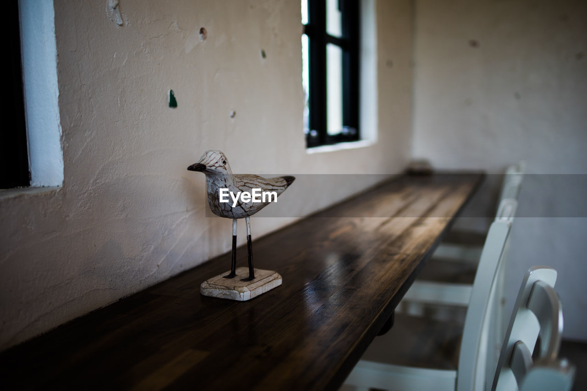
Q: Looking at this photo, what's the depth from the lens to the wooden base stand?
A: ~0.932m
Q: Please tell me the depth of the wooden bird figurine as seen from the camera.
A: ~0.922m
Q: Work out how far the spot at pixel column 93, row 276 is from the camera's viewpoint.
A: ~0.897m
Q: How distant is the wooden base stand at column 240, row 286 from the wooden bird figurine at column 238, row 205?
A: ~0.119m
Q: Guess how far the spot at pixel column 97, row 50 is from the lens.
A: ~0.888m
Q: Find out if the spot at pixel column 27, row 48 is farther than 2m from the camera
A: no
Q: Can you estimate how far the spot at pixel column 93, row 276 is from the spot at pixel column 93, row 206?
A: ~0.097m
